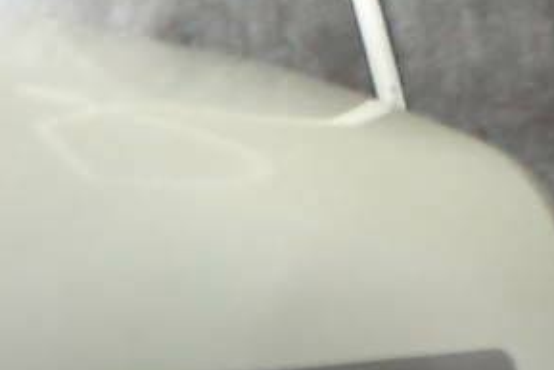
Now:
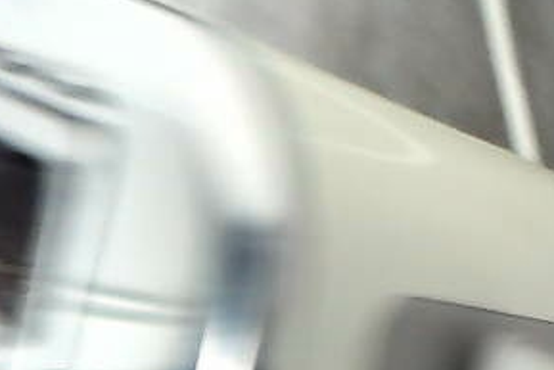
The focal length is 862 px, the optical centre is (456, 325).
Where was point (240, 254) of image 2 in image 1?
out of view
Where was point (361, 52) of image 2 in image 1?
out of view
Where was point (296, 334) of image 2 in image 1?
out of view
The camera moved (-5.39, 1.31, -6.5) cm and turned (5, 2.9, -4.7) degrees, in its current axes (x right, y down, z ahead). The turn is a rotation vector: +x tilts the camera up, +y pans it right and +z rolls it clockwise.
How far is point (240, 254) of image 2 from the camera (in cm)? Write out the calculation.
Same point in image 1: out of view, so can't triangulate
Depth by eye ≈ 13.4 cm
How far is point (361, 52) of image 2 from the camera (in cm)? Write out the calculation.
Same point in image 1: out of view, so can't triangulate
Depth by eye ≈ 38.9 cm
